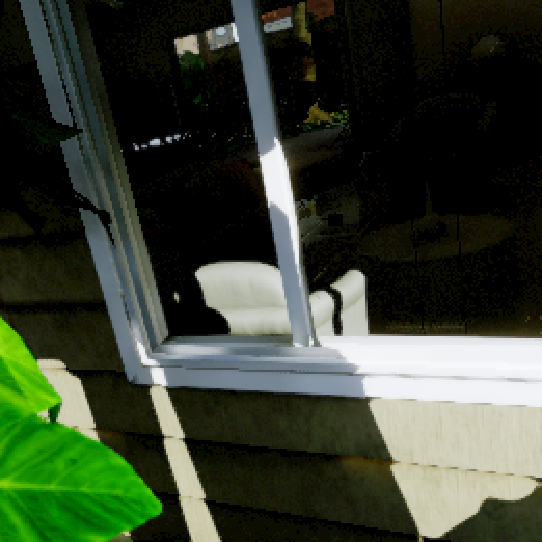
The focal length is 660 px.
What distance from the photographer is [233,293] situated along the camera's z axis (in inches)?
102

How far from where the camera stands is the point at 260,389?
1.98 m

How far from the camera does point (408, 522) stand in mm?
1948

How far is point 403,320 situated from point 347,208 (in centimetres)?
301

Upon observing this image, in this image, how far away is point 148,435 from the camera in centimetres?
227

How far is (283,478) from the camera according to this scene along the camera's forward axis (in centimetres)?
208

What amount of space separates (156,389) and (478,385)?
39.2 inches

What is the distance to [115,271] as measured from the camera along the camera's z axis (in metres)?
2.05

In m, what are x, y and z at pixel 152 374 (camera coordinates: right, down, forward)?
(-0.40, 0.35, 2.14)

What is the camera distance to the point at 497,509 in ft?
6.01

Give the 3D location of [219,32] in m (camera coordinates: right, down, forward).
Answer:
(-5.56, -22.07, 65.76)

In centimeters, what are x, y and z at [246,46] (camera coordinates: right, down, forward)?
(-8, -53, 169)

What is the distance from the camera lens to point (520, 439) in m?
1.74

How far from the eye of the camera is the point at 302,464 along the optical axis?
204cm

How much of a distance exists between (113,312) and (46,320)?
32 centimetres
